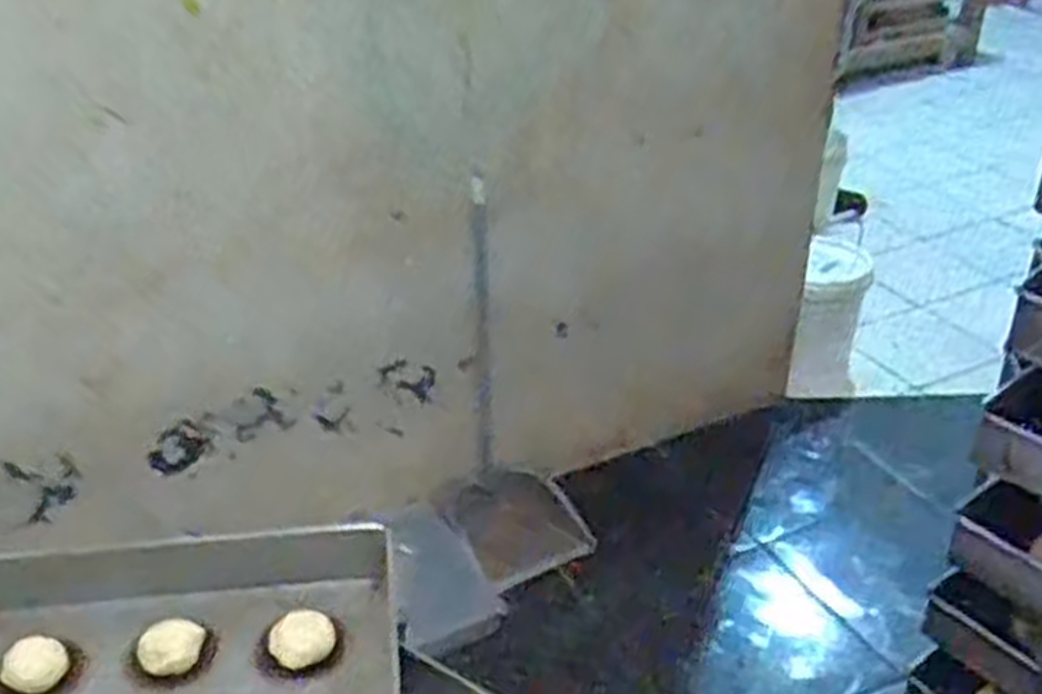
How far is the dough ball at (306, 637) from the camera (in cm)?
98.9
